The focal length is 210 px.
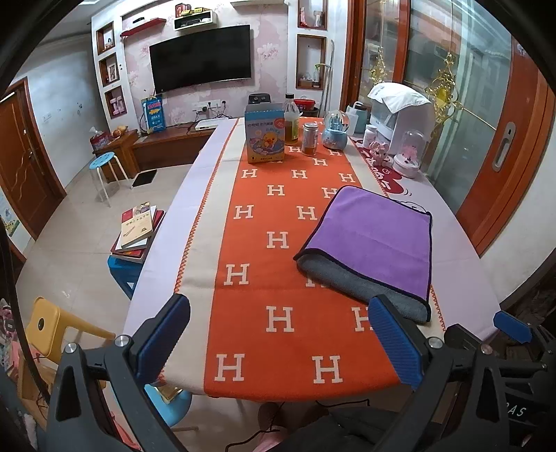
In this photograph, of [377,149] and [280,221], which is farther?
[377,149]

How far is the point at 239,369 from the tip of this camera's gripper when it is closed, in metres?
0.233

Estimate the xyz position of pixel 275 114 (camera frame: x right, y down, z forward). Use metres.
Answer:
(-0.004, -0.357, 0.562)

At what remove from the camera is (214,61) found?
1.572 meters

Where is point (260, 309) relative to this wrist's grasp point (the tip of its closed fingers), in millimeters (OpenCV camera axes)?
(-28, 90, 219)

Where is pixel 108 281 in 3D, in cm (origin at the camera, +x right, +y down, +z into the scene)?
(-123.7, 33.7, 118.3)

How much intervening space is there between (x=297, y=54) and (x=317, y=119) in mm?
1326

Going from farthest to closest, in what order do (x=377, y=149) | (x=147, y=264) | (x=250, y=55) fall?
(x=250, y=55) > (x=377, y=149) > (x=147, y=264)

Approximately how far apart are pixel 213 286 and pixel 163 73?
2471 millimetres

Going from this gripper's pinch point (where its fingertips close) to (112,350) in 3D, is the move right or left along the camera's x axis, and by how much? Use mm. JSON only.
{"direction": "left", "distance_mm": 65}

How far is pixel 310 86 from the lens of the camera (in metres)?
1.816

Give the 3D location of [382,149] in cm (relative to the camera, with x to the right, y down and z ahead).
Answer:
(37.3, -30.7, 65.1)

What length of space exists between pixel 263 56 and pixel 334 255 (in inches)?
87.72

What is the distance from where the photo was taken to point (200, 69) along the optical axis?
5.321 feet

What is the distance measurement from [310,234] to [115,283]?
1.464m

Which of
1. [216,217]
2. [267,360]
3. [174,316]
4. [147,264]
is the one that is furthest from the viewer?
[216,217]

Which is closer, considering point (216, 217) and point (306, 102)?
point (216, 217)

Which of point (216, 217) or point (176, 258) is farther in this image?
point (216, 217)

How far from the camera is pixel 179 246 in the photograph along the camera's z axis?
440 millimetres

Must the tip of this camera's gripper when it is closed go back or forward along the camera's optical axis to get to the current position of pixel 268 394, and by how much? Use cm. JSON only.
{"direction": "forward", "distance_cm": 12.3}

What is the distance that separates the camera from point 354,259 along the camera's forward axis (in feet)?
1.357

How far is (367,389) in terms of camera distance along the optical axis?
25.2cm

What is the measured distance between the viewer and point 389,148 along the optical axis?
665 mm

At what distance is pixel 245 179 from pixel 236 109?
193.6 centimetres

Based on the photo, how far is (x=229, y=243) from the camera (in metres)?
0.445

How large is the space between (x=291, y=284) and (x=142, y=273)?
0.317 meters

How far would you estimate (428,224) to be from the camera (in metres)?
0.487
